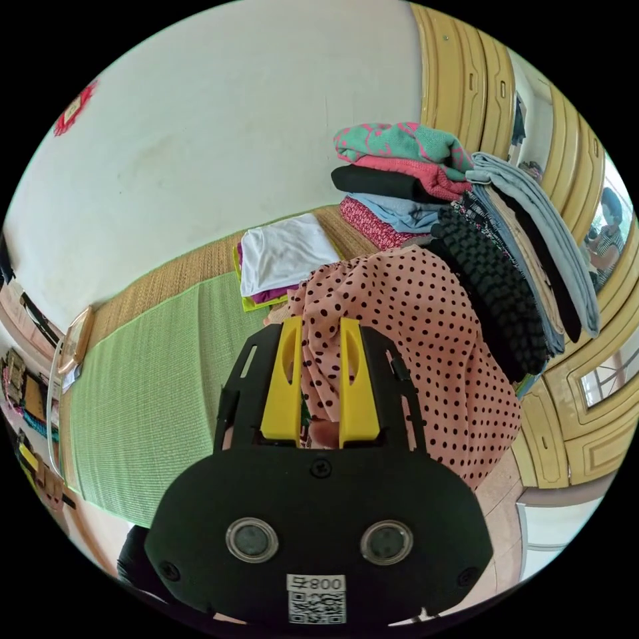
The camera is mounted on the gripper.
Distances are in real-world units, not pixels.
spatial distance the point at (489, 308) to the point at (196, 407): 77 centimetres
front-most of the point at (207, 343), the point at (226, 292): the point at (207, 343)
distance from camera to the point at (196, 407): 41 centimetres
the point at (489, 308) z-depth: 32 centimetres
